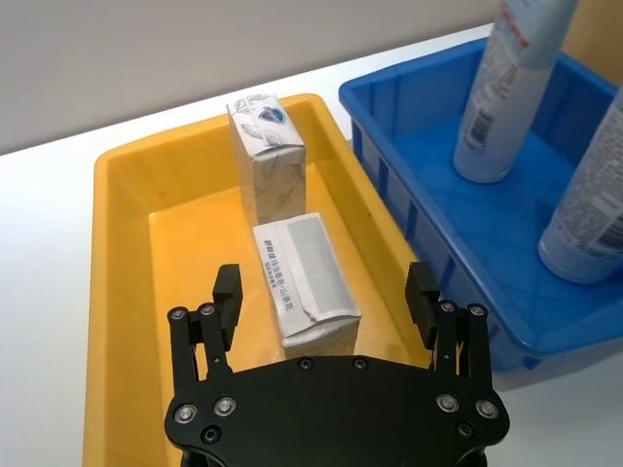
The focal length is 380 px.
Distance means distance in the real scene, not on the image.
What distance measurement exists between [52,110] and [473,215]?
0.389 metres

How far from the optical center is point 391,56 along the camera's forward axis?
17.32 inches

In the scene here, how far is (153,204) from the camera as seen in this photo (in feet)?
1.063

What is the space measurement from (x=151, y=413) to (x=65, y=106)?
11.61 inches

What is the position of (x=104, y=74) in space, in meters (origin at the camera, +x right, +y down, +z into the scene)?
(-0.189, -0.146, 0.347)

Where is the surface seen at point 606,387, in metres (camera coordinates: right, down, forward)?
(0.180, 0.093, 0.230)

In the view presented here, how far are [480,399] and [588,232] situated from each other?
17.5 cm

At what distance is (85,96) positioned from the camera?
35.7 centimetres

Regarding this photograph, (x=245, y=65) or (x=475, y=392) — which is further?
(x=245, y=65)

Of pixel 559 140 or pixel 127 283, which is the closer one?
pixel 127 283

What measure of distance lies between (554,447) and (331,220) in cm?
20.8

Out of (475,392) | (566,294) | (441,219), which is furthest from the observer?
(566,294)

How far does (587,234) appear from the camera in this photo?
22.9 centimetres

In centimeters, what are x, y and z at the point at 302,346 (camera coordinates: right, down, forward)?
(-0.4, 4.6, 15.6)

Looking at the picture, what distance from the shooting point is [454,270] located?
0.240 m

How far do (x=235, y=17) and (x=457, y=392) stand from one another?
36.3 cm

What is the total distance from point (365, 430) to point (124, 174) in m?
0.265

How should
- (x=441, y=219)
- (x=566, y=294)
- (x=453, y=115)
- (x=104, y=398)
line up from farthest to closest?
1. (x=453, y=115)
2. (x=566, y=294)
3. (x=441, y=219)
4. (x=104, y=398)

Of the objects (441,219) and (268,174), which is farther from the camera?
(441,219)

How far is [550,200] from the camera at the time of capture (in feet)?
1.008

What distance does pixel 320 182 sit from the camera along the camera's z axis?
13.46 inches

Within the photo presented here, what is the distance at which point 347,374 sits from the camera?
4.62 inches

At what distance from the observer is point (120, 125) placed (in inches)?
15.25
